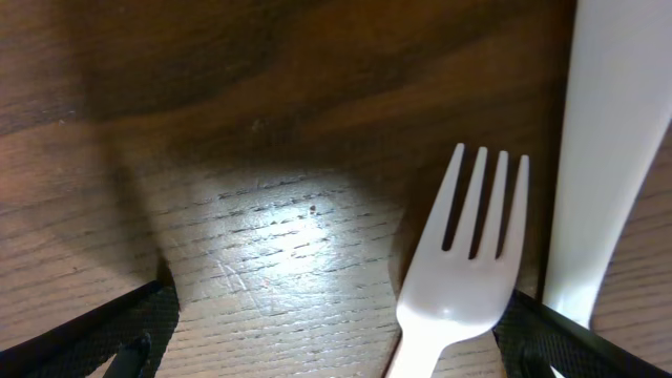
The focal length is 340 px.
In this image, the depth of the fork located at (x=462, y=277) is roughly 3.2 inches.
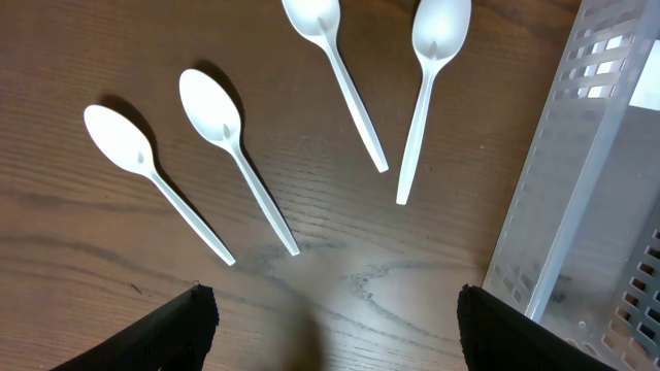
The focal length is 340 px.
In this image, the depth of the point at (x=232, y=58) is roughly 10.1 inches.
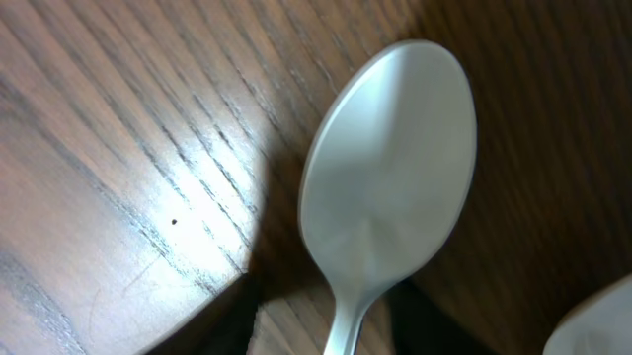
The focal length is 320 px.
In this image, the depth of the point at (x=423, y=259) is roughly 3.3 inches.
